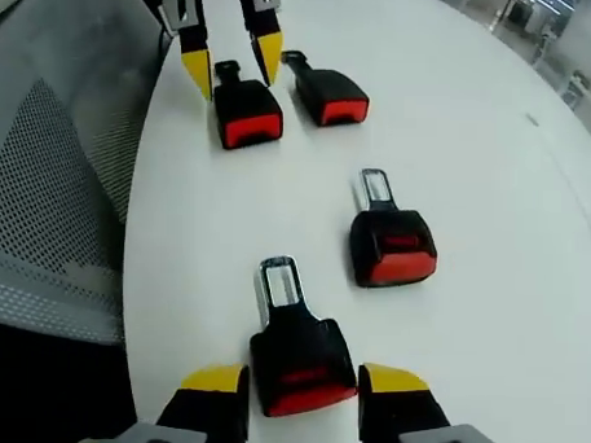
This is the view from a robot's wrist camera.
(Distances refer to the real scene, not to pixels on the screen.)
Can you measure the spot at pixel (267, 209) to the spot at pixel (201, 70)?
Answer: 13.3 centimeters.
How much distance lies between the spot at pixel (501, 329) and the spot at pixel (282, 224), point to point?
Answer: 19.4 centimeters.
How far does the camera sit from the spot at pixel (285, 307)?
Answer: 14.6 centimeters.
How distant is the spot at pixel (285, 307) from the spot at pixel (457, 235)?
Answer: 15.8 centimeters.
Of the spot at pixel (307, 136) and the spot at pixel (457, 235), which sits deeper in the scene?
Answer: The spot at pixel (307, 136).
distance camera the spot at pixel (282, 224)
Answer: 18.8 centimeters.
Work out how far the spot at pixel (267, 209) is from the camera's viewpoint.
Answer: 19.3 centimeters.
